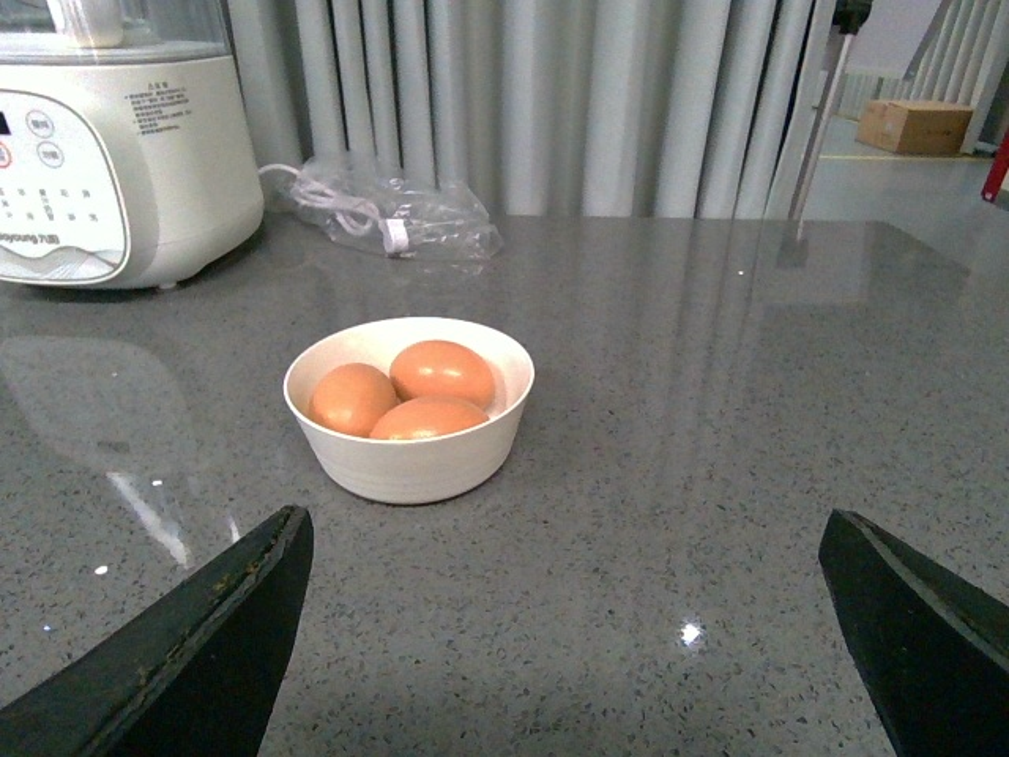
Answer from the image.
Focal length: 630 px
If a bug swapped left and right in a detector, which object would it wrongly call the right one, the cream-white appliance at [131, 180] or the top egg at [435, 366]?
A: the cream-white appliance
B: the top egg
A
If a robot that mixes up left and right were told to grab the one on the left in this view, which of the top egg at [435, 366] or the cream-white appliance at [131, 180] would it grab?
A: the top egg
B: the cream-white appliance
A
